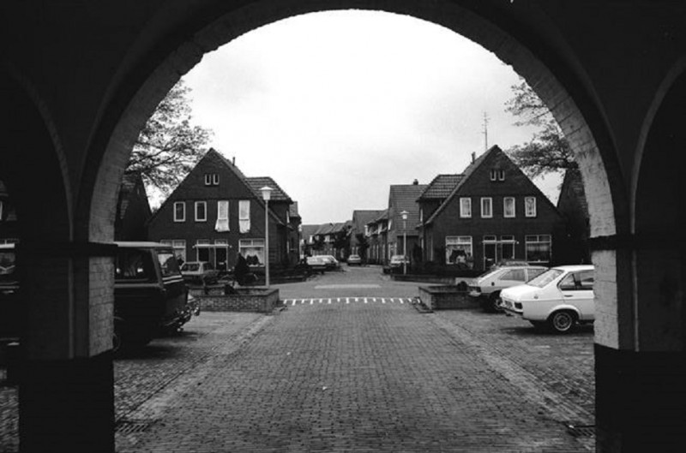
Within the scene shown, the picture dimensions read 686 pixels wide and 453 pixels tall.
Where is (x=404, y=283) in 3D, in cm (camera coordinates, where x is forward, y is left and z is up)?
(3638, -366, -337)

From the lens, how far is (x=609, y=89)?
554 cm

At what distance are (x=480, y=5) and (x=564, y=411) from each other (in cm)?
491

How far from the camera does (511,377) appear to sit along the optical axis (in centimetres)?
963

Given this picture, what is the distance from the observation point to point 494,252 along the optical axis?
47469 millimetres

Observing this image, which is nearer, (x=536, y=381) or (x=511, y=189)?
(x=536, y=381)

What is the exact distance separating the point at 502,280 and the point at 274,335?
8125 mm

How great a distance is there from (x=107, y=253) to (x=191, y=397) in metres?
3.17

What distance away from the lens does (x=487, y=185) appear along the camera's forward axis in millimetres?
47312

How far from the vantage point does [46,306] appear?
5.62 m

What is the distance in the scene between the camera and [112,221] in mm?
6262

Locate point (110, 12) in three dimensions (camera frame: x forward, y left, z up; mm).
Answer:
(5254, 2005, 1846)

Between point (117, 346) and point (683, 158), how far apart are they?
32.4 ft

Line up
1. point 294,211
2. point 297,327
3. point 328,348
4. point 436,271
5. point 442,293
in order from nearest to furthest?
point 328,348
point 297,327
point 442,293
point 436,271
point 294,211

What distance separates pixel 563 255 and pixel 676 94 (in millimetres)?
32045

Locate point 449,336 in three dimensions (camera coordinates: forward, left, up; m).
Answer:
(14.20, -2.48, -2.57)

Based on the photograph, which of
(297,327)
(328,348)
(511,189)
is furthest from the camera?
(511,189)

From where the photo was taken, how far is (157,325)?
11.6 meters

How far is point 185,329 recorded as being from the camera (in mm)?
16078

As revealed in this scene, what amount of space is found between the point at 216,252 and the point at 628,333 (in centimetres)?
4432

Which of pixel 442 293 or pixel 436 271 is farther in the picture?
pixel 436 271

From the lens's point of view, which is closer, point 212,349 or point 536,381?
point 536,381

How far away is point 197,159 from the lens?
34.0 m
